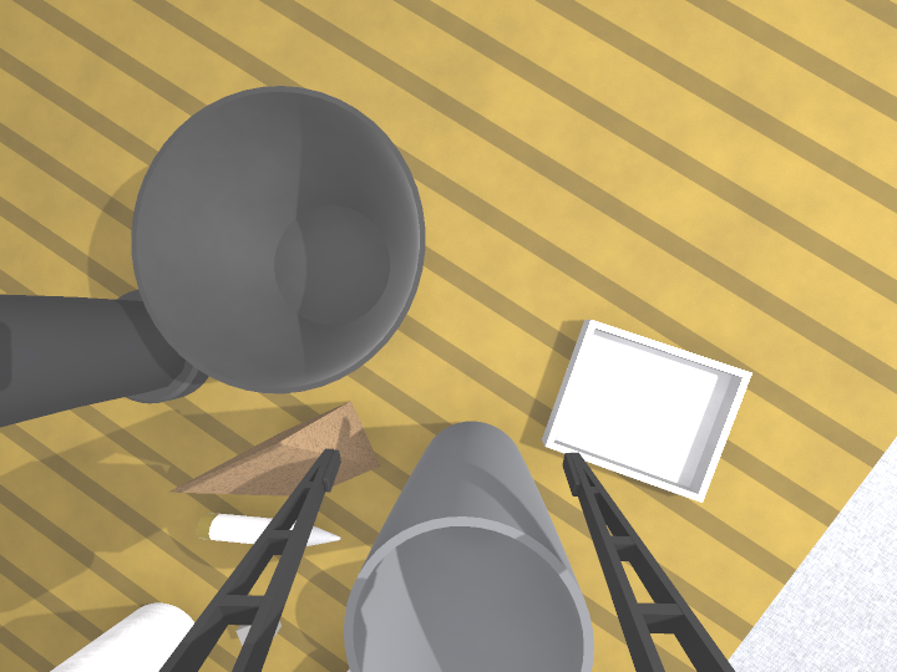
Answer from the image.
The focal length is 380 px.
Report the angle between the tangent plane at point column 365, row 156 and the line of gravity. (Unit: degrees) 22
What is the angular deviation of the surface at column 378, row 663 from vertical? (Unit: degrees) 1
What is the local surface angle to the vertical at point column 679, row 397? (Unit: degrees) 90
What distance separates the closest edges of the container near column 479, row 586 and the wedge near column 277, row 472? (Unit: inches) 1.3
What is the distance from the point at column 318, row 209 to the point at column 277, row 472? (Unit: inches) 7.5
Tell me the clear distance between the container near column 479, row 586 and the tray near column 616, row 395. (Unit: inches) 0.7
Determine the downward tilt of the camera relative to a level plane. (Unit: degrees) 85
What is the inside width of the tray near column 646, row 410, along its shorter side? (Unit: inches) 3.5
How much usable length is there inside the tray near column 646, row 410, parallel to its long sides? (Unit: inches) 4.2
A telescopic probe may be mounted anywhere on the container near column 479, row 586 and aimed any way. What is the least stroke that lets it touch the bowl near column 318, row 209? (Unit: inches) 2.6
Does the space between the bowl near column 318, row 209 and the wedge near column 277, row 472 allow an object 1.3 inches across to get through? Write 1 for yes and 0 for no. 0
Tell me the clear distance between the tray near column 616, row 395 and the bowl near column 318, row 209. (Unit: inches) 5.0
